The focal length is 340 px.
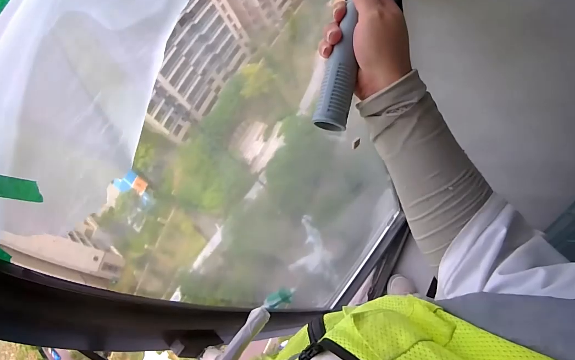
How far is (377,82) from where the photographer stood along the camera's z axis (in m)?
0.259

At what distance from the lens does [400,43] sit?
255mm

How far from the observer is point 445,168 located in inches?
10.22

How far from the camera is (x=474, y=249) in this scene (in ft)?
0.832

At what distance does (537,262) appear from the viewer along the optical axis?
219 millimetres

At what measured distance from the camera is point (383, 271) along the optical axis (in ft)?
4.026
